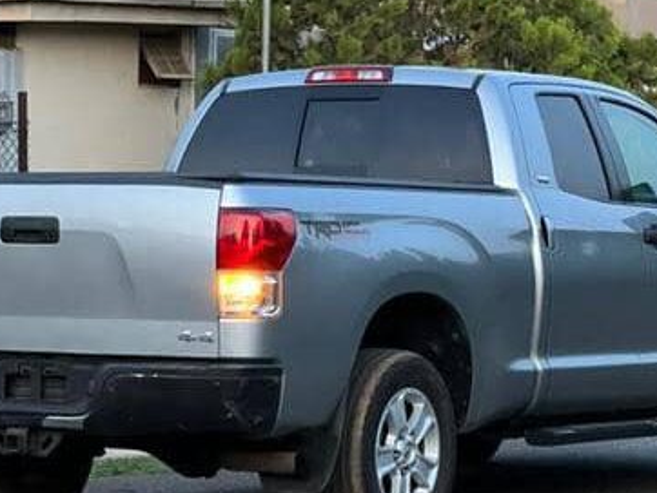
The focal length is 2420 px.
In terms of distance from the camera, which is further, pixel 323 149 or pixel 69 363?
pixel 323 149

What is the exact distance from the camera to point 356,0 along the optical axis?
19.6 m

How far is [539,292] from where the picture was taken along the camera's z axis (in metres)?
10.4

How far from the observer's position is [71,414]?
29.9 ft

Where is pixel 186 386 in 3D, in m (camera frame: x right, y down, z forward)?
(-0.52, 0.52, 8.89)

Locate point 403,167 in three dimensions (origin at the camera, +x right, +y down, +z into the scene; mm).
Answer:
(337, -354, 10856)

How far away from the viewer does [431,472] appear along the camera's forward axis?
977 centimetres

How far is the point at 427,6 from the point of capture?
19.7m

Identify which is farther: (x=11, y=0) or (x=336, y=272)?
(x=11, y=0)

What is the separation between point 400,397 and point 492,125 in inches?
63.0

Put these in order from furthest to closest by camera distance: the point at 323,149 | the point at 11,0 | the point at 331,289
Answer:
the point at 11,0, the point at 323,149, the point at 331,289

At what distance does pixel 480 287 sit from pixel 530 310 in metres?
0.41

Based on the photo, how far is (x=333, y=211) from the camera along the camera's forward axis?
30.5ft

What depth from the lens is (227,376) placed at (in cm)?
884

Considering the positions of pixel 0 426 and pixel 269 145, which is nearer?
pixel 0 426

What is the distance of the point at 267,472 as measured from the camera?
9.26m

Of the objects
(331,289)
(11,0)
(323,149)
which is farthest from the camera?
(11,0)

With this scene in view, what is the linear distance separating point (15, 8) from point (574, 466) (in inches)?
382

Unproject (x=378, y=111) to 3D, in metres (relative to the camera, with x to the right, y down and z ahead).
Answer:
(0.23, -0.61, 10.98)

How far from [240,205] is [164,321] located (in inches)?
20.9

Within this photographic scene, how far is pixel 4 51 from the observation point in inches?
846

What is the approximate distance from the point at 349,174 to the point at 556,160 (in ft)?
3.06

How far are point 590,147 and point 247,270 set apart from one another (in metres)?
2.76
